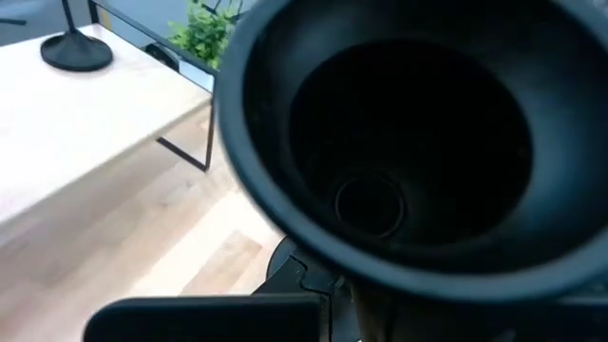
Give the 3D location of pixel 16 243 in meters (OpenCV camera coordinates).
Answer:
(-0.330, 0.079, 0.347)

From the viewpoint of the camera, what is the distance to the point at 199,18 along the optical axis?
52.4 cm

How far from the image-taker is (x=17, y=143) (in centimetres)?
26.6

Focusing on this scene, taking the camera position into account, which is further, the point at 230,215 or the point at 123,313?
the point at 230,215

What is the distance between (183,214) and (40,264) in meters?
0.162

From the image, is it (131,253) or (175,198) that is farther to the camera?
(175,198)

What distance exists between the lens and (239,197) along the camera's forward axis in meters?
0.481

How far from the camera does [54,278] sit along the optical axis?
0.336 metres

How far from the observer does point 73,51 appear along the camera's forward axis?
340 mm

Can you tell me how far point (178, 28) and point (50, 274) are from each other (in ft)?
1.351

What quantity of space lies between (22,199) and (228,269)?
0.749 feet

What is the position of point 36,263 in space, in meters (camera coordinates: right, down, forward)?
(-0.302, 0.100, 0.340)

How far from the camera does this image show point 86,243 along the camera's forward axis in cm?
36.9

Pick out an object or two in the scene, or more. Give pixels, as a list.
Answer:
- candle stick holder [399,153]

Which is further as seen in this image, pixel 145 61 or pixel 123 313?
pixel 145 61

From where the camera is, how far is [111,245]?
37.6 cm

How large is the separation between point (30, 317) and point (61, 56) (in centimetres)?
27.6

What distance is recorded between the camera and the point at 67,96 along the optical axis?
317 mm
